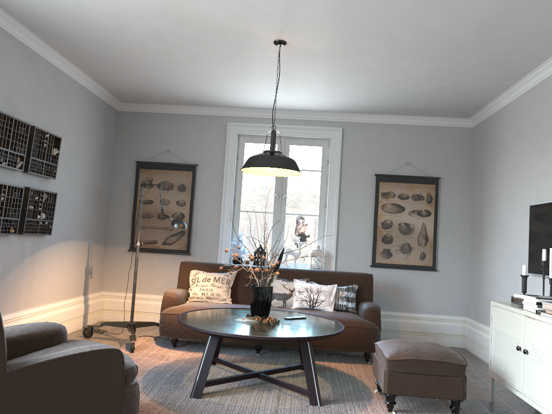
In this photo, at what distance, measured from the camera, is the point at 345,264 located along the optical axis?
5.82m

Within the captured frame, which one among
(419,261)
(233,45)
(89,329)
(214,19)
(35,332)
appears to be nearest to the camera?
(35,332)

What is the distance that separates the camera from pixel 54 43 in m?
4.25

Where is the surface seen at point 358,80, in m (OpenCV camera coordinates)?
(0.81, -1.22, 4.69)

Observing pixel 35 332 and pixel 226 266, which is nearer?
pixel 35 332

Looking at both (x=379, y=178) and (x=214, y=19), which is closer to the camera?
(x=214, y=19)

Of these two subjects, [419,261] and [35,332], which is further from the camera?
[419,261]

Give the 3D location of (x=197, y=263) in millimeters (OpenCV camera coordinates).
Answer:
(-876, 670, 5340)

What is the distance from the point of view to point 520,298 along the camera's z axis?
355 cm

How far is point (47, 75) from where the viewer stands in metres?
4.46

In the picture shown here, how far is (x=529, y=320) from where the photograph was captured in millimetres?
3089

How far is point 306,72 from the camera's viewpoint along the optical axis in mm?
4575

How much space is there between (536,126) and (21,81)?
4491 millimetres

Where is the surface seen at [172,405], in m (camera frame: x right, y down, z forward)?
(-0.68, 1.31, 3.12)

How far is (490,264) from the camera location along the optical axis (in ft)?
16.7

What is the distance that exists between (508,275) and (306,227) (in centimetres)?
231

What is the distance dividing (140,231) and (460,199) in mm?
3942

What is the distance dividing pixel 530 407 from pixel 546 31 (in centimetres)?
276

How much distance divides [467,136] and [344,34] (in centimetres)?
286

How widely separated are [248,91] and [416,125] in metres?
2.15

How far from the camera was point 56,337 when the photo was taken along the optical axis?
2.76 m

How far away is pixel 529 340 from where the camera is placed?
307 centimetres

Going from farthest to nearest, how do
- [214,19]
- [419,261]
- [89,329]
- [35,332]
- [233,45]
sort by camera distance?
1. [419,261]
2. [89,329]
3. [233,45]
4. [214,19]
5. [35,332]
